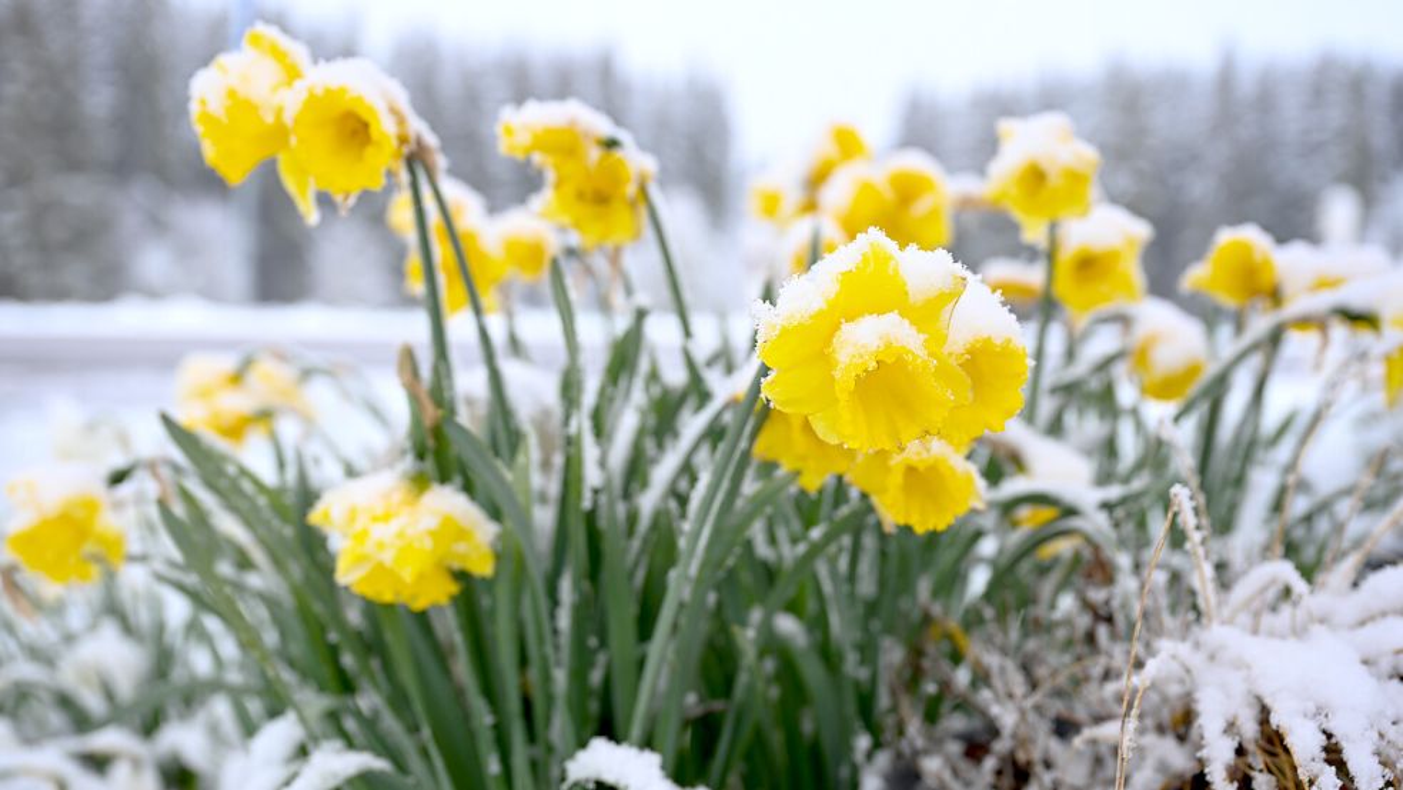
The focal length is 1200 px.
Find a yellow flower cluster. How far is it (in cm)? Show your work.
Location: (888, 373)
Edge pixels: (842, 247), (945, 525)
Size in the image = sqrt((945 - 842)^2 + (525 - 247)^2) = 296 px
Real size ≈ 7.5 cm
Depth = focal length * real size / size in the image = 1200 * 7.5 / 296 = 30.4 cm
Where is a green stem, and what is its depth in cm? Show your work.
Location: (690, 559)
Edge pixels: (627, 739), (761, 365)
Size in the image = sqrt((761 - 627)^2 + (739 - 365)^2) = 397 px
Real size ≈ 14.4 cm
Depth = focal length * real size / size in the image = 1200 * 14.4 / 397 = 43.5 cm
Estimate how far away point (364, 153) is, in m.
0.470
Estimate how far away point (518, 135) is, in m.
0.534
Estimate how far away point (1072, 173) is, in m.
0.627
